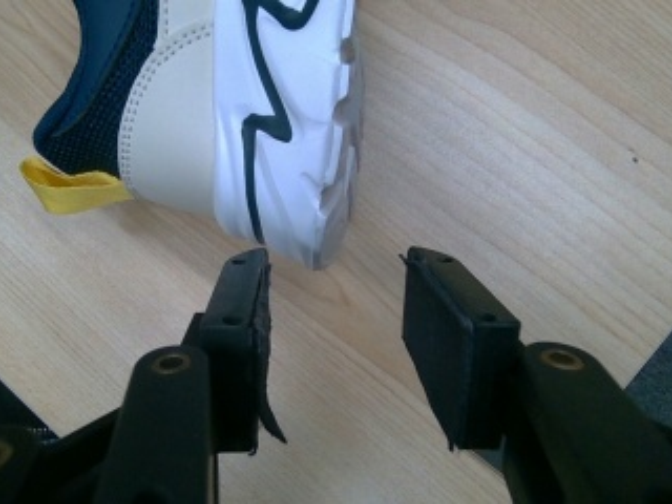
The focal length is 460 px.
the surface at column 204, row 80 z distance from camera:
4.7 in
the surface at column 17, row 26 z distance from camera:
7.5 in
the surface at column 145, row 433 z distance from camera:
2.1 in
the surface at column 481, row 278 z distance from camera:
7.4 in
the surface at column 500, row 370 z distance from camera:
2.9 in
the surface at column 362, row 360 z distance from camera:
7.2 in
